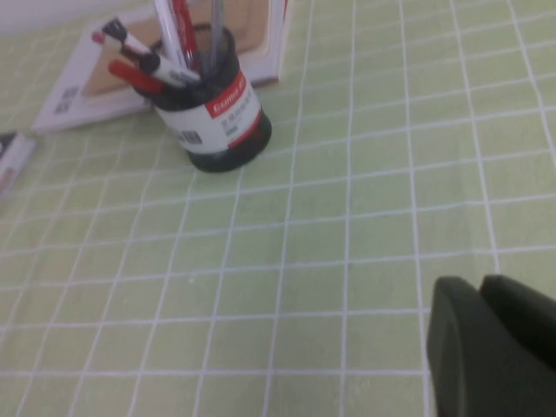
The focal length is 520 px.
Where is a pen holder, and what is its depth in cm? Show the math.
Pixel: (215, 115)
Endpoints: (178, 136), (250, 85)
Apparent size = √((250 − 178)² + (136 − 85)²) = 88 px
Actual size ≈ 7.5 cm
Distance from the camera = focal length × actual size ÷ apparent size = 520 × 7.5 ÷ 88 = 44.3 cm
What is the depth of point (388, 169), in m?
0.40
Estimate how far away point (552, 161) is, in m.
0.36
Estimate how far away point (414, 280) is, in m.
0.34
